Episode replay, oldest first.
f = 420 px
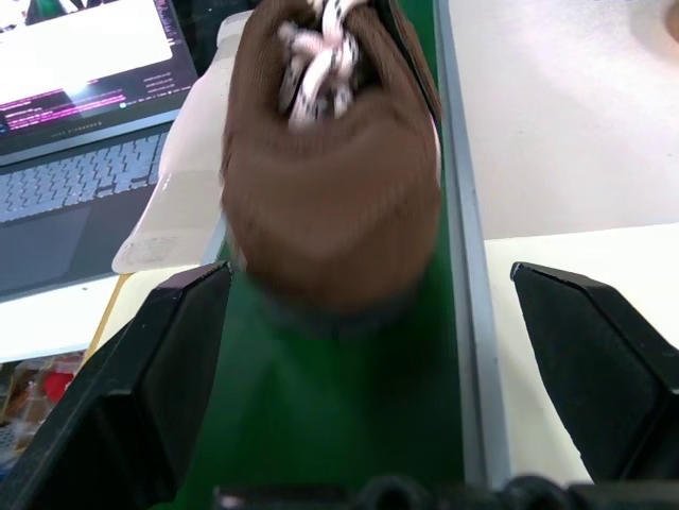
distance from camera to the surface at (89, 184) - 41.8 centimetres
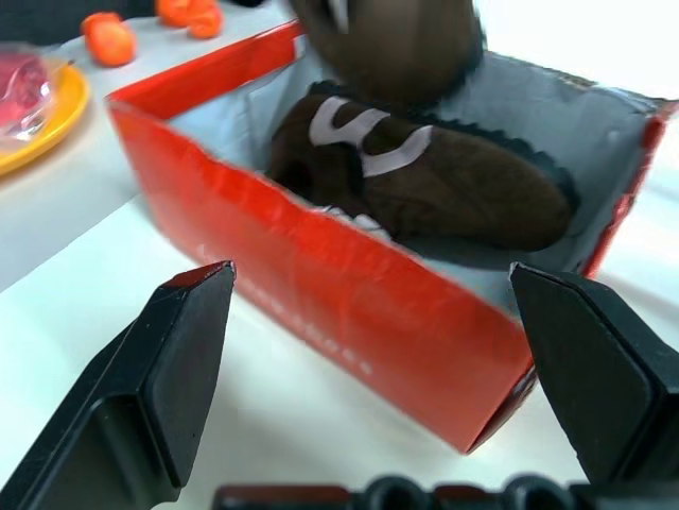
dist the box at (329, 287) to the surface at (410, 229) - 7.1 centimetres
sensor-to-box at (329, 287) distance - 14.6 centimetres
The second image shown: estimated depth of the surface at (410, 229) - 20.1 centimetres
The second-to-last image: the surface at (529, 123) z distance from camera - 25.0 centimetres
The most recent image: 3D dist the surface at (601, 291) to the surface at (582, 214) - 13.7 centimetres
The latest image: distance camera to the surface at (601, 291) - 7.6 centimetres
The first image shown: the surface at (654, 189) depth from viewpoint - 20.3 centimetres
